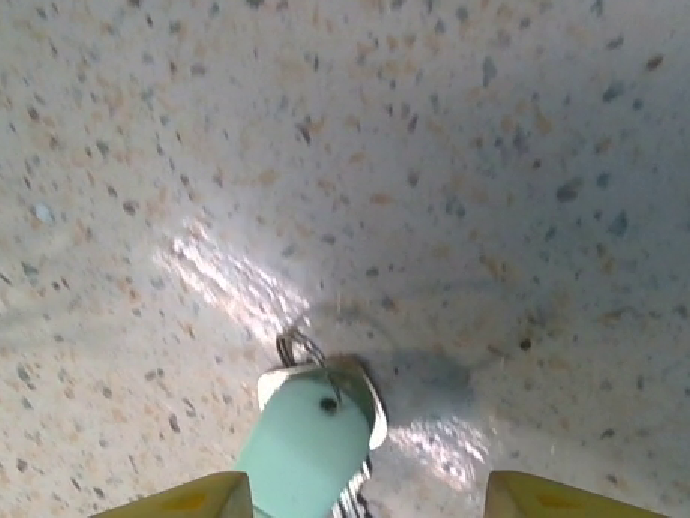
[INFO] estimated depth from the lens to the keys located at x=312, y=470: 0.114 metres.
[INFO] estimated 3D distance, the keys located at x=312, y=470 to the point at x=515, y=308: 0.051 metres.
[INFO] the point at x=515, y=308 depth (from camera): 0.102 metres.
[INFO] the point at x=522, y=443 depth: 0.107 metres.
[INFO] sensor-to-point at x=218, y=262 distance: 0.115 metres.
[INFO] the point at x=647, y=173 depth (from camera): 0.092 metres.
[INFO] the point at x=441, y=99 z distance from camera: 0.098 metres.
